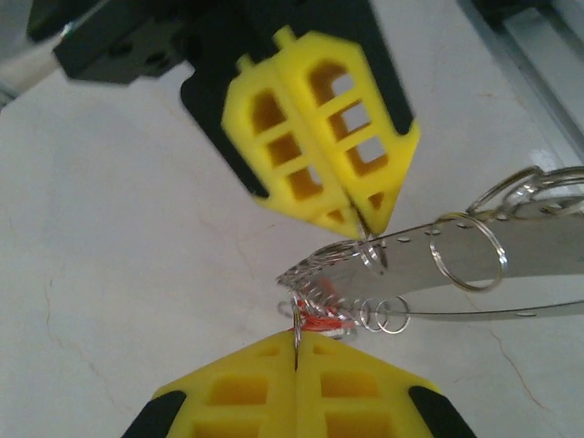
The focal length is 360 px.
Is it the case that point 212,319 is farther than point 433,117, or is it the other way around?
point 212,319

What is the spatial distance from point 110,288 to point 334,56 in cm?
34.2

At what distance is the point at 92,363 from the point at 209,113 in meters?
0.322

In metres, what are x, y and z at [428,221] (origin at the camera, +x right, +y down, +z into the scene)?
(0.090, 0.002, 0.237)

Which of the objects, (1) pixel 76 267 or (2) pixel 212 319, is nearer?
(2) pixel 212 319

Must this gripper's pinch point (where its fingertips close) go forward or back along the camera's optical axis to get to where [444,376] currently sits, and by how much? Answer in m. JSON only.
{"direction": "forward", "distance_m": 0.107}

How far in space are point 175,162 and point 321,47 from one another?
320mm

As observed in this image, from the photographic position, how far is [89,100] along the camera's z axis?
513mm

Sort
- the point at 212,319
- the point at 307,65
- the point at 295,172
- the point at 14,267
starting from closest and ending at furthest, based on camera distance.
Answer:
the point at 307,65 < the point at 295,172 < the point at 212,319 < the point at 14,267

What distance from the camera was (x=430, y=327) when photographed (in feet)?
0.700

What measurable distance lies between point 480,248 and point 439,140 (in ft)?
0.581

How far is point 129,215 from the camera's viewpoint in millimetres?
377

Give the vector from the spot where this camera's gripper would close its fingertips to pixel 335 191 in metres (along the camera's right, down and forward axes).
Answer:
(0.011, -0.043, 0.009)

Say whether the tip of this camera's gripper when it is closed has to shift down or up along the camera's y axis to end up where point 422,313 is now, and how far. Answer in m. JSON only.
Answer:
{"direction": "down", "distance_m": 0.022}

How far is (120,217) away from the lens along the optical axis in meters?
0.382

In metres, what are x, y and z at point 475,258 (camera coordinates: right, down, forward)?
(0.051, 0.011, 0.099)

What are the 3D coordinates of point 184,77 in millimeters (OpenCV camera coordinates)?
(-129, -169, 426)

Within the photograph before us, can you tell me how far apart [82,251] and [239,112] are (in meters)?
0.375

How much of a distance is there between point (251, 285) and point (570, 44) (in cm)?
27.8

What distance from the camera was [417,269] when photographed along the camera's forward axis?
10.9 centimetres

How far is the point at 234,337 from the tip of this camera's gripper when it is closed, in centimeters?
18.9

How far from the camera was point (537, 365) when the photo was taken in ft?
0.607

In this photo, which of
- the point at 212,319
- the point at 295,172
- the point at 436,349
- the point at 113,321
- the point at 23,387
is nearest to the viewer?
the point at 295,172

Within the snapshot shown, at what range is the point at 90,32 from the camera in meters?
0.087

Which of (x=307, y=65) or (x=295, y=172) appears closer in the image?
(x=307, y=65)

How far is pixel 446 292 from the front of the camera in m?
0.217

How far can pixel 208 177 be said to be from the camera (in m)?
0.344
